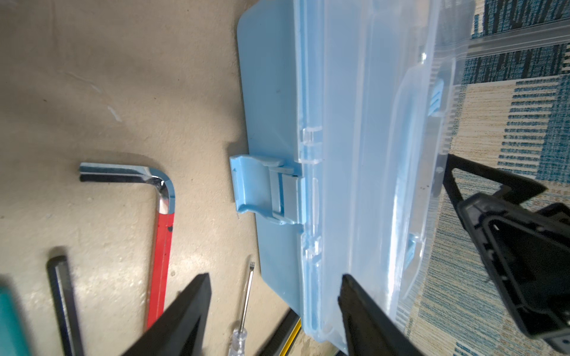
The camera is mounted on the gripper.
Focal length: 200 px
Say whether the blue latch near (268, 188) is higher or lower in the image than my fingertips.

In the image, the blue latch near (268, 188) appears higher than the fingertips.

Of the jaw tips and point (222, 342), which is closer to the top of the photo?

The jaw tips are nearer the top of the photo than point (222, 342).

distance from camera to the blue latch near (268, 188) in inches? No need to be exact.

It's 6 in away.

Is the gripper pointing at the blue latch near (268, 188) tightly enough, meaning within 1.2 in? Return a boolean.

True

